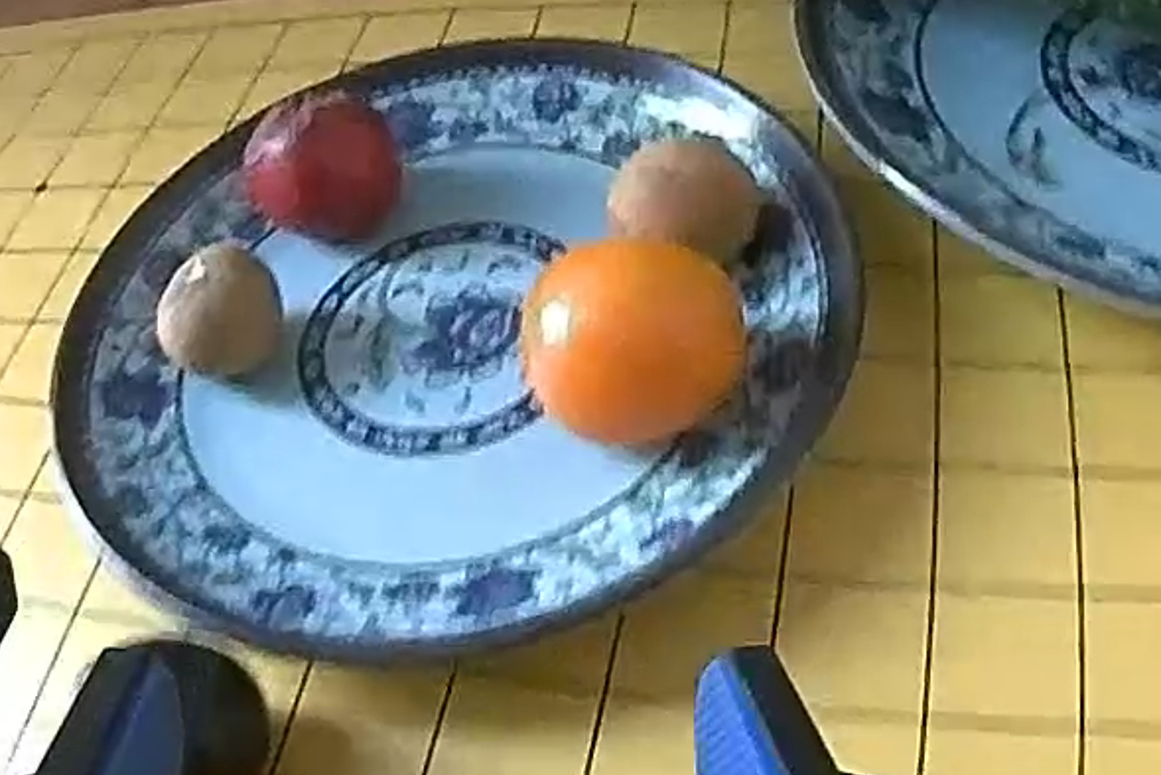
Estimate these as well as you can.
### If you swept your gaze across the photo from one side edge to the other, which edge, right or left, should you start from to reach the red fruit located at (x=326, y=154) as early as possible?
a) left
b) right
a

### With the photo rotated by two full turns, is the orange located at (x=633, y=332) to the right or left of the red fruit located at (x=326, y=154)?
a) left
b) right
b

